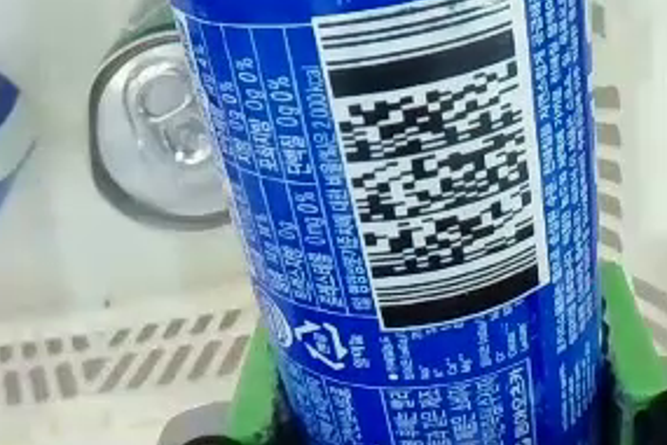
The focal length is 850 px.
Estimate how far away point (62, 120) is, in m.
0.321
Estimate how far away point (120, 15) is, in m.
0.312
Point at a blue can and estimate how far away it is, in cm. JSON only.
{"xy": [410, 244], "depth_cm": 10.1}
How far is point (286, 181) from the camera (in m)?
0.102
